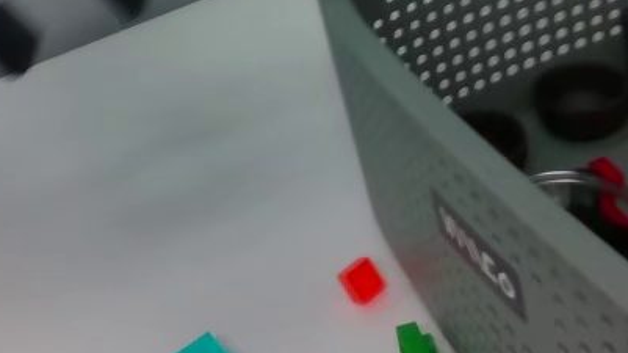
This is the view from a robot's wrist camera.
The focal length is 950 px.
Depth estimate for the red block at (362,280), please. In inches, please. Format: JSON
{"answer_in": 18}
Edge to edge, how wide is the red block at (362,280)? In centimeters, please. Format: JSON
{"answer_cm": 2}
